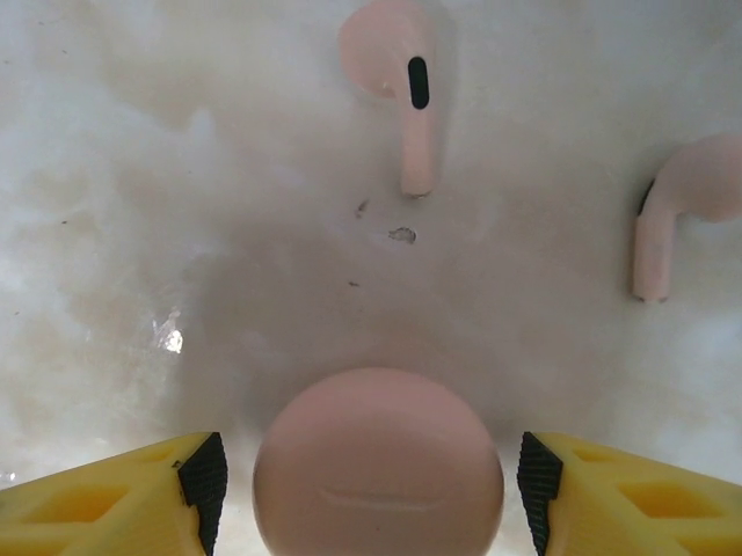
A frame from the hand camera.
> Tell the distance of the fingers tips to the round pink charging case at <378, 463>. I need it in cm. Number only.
1.2
